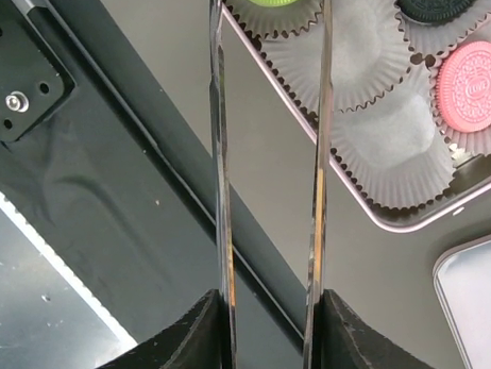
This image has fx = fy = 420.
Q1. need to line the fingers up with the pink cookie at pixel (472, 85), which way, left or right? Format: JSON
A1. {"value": "right"}

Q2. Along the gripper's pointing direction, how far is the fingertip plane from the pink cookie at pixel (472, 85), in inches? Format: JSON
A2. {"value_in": 4.3}

